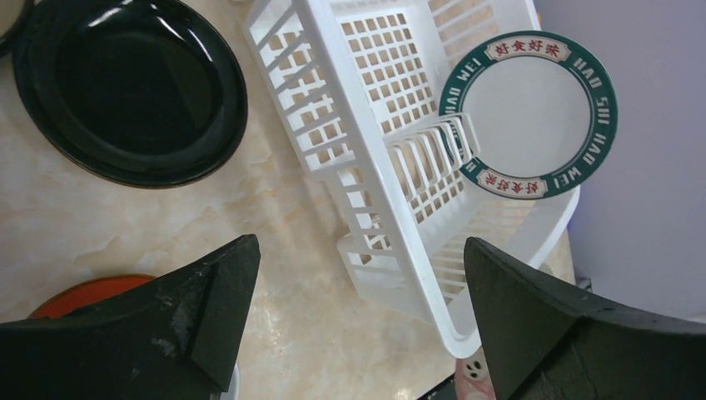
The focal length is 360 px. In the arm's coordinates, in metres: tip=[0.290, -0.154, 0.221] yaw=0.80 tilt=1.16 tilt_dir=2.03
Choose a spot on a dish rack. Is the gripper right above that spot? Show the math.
Dish rack: pixel (378, 77)
Spot straight below the gripper: (214, 256)
Offset right in the image ≈ 0.169 m
Offset up in the image ≈ 0.214 m
Image right, in the arm's axes = (cos(yaw), sin(yaw)) = (cos(0.80), sin(0.80)) = (0.697, 0.717)
Image up, in the arm's axes = (-sin(yaw), cos(yaw)) = (-0.717, 0.697)
Move = offset right × image right + offset up × image up = 0.169 × (0.697, 0.717) + 0.214 × (-0.717, 0.697) = (-0.036, 0.270) m
New position = tip + move = (0.290, -0.154) + (-0.036, 0.270) = (0.254, 0.116) m
Distance to move = √((-0.036)² + 0.270²) = 0.272 m
Lined up (within 0.02 m)? 0.272 ≥ 0.02, so no
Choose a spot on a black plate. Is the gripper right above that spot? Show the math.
Black plate: pixel (131, 82)
Spot straight below the gripper: (214, 256)
Offset right in the image ≈ -0.077 m
Offset up in the image ≈ 0.126 m
Image right, in the arm's axes = (cos(yaw), sin(yaw)) = (cos(0.80), sin(0.80)) = (0.697, 0.717)
Image up, in the arm's axes = (-sin(yaw), cos(yaw)) = (-0.717, 0.697)
Move = offset right × image right + offset up × image up = -0.077 × (0.697, 0.717) + 0.126 × (-0.717, 0.697) = (-0.144, 0.033) m
New position = tip + move = (0.290, -0.154) + (-0.144, 0.033) = (0.146, -0.121) m
Distance to move = √((-0.144)² + 0.033²) = 0.148 m
Lined up (within 0.02 m)? 0.148 ≥ 0.02, so no
